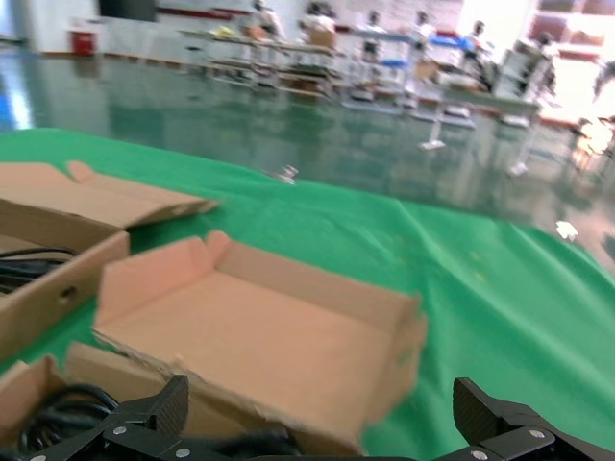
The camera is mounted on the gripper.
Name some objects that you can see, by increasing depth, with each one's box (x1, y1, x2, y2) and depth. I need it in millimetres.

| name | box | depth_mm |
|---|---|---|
| brown cardboard carton | [0, 344, 356, 455] | 255 |
| brown cardboard carton | [0, 200, 130, 360] | 317 |
| brown cardboard carton | [94, 231, 427, 444] | 339 |
| black cable | [0, 247, 76, 294] | 382 |
| open cardboard box | [0, 162, 215, 360] | 446 |
| brown cardboard carton | [0, 161, 216, 229] | 526 |
| white table | [420, 88, 541, 170] | 2791 |
| brown cardboard carton | [414, 61, 439, 81] | 3144 |
| brown cardboard carton | [309, 30, 336, 49] | 4499 |
| white table | [184, 31, 337, 97] | 4974 |
| red bin | [69, 31, 95, 56] | 5408 |

